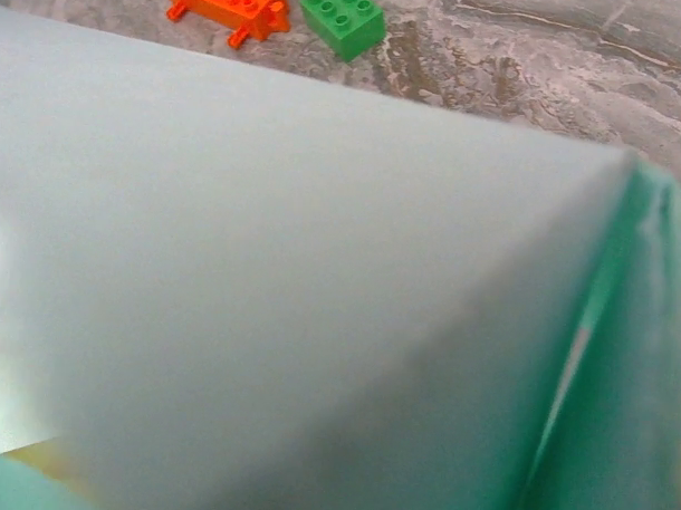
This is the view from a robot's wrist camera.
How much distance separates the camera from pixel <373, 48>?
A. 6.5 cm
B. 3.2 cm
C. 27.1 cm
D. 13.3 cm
C

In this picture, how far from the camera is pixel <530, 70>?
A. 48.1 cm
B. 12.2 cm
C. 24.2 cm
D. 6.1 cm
C

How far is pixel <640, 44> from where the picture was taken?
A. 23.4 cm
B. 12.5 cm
A

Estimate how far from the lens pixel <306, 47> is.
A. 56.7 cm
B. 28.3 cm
B

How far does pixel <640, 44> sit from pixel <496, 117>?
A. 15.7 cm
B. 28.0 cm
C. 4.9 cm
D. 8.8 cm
D

